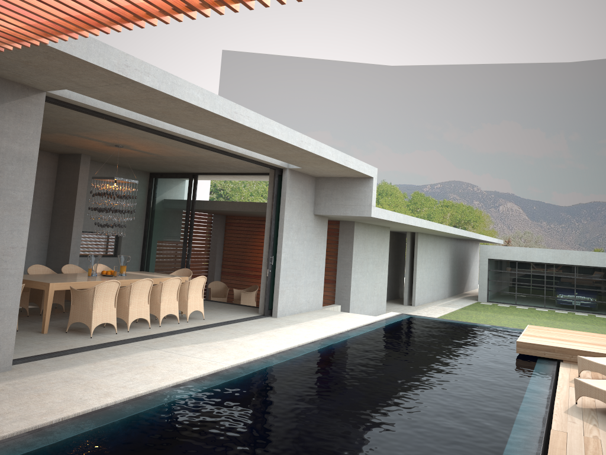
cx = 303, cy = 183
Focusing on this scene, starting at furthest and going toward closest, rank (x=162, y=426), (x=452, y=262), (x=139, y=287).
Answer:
(x=452, y=262), (x=139, y=287), (x=162, y=426)

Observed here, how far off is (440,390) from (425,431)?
1555mm

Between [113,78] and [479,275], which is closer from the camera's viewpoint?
[113,78]

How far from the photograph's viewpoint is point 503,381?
7126 millimetres

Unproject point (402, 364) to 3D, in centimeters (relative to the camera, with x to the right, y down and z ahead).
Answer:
(147, 266, 773)

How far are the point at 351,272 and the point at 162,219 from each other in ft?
18.1

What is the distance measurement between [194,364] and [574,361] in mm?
6142

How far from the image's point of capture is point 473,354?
8.82 meters

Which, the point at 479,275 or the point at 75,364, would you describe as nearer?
the point at 75,364

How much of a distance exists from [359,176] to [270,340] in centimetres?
481

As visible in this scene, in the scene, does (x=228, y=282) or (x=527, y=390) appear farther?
(x=228, y=282)

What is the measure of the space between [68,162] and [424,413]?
957cm

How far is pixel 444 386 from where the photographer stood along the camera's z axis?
6622 millimetres

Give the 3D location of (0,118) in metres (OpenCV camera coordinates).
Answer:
(-3.37, -0.73, 5.83)

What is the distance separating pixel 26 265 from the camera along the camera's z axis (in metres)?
11.3

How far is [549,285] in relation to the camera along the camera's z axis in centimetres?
2441

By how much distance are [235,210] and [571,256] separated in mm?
17611

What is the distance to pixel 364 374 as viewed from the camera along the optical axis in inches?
275

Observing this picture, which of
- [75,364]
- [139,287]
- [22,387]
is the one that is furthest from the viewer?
[139,287]

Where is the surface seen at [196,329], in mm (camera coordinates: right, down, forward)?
(-1876, 2564, 9185)

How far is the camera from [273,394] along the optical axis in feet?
18.9

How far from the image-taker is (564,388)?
22.6ft

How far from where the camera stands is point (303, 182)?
12.3 m
